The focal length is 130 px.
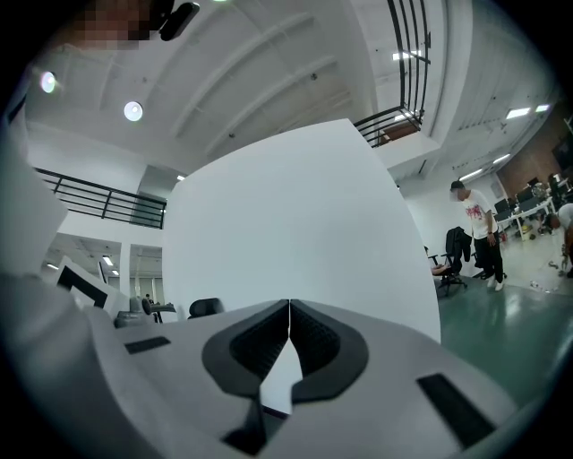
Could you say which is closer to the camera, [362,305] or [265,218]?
[362,305]

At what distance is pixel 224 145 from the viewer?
3954 millimetres

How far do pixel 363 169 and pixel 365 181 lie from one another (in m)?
0.068

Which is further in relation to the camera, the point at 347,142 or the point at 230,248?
the point at 230,248

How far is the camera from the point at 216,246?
1.100 m

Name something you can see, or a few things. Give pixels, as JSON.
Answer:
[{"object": "white shirt", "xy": [479, 234]}]

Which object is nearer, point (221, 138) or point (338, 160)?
point (338, 160)

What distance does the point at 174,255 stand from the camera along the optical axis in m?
1.684

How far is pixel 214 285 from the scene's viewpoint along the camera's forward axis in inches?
41.03

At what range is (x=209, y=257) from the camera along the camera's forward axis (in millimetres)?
1129

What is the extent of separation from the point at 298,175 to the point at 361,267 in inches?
24.20

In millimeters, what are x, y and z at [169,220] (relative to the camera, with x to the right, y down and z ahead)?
(-2388, -225, 2149)

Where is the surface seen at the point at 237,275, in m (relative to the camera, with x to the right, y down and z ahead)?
(-0.376, 0.319, 0.908)

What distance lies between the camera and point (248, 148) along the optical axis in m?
1.121

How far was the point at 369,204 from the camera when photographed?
1.841 feet

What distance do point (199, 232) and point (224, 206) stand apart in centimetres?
50.3

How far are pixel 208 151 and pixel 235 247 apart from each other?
492.2cm

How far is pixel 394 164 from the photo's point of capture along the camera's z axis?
1716mm
